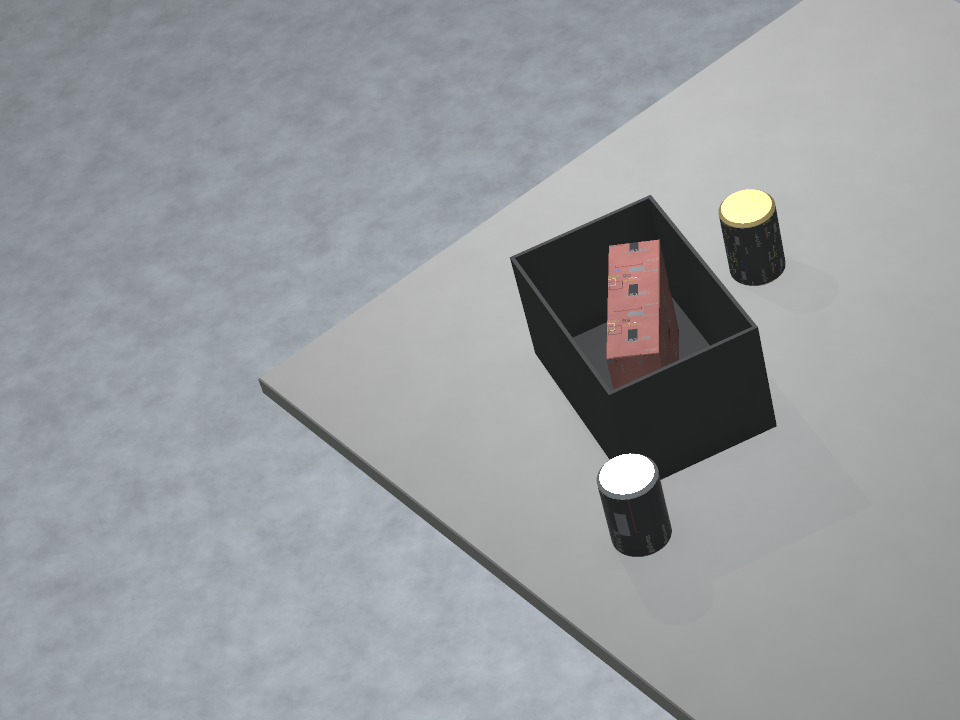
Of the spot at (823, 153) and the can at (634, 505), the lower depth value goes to the can at (634, 505).
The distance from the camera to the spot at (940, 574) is 3.28 m.
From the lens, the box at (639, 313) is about 3.46 m away.
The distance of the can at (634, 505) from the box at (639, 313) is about 0.26 m.
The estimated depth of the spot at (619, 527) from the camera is 3.36 m.
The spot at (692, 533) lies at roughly 3.40 m from the camera.
